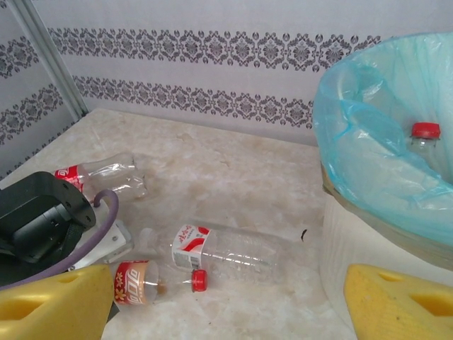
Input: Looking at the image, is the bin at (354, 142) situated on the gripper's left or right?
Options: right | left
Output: right
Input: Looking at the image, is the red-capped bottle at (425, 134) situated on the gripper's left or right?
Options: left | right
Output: right
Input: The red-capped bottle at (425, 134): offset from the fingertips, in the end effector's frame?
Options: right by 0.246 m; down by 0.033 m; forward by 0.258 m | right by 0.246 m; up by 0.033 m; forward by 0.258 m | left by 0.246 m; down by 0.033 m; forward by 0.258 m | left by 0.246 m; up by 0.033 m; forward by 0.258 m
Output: right by 0.246 m; down by 0.033 m; forward by 0.258 m
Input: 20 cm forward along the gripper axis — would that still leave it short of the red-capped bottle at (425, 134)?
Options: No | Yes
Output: Yes
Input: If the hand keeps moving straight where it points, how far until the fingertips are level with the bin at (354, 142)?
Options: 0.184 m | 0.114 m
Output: 0.114 m
